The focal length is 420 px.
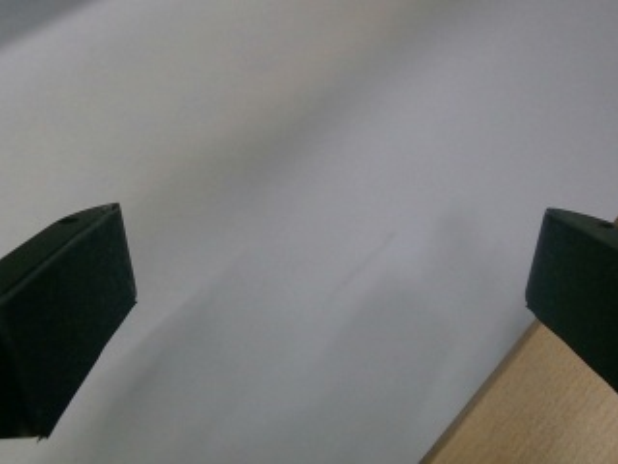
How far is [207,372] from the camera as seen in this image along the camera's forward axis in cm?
11.1

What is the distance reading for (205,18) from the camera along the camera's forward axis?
0.175 meters

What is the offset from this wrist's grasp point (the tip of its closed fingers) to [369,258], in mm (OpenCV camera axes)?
(10, 1, 15)

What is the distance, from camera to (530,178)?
0.468 feet

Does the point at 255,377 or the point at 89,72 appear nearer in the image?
the point at 255,377

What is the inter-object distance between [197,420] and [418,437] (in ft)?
0.183

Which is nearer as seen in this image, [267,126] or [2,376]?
[2,376]

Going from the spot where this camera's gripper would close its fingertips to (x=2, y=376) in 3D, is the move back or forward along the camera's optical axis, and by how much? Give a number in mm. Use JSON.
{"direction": "back", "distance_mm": 53}

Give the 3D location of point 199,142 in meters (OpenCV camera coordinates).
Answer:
(-0.038, -0.032, 0.146)

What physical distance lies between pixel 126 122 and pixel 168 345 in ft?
0.274

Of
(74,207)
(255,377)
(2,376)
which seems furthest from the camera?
(74,207)

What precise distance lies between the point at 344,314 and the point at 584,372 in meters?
0.068

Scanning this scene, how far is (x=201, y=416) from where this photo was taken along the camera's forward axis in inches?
4.16

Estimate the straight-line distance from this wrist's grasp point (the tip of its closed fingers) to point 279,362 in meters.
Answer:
0.033

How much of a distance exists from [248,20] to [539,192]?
0.132 m

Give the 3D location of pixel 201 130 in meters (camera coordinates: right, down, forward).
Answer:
(-0.038, -0.036, 0.148)

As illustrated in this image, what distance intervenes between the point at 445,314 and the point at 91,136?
0.132 metres

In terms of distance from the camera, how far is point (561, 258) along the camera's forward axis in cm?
8.1

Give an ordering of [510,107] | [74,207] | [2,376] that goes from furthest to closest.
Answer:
[510,107] > [74,207] > [2,376]

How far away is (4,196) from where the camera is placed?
13.3 cm

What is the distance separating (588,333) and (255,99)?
12.6cm

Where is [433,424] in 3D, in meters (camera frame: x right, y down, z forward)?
(0.032, 0.049, 0.107)

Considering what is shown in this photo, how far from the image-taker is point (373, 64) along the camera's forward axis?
0.541 ft

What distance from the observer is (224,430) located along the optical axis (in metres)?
0.105

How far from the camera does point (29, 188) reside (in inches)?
5.32

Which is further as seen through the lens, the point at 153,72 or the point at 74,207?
the point at 153,72

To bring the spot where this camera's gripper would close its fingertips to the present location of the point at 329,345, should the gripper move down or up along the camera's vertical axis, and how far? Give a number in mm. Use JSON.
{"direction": "down", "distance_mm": 25}
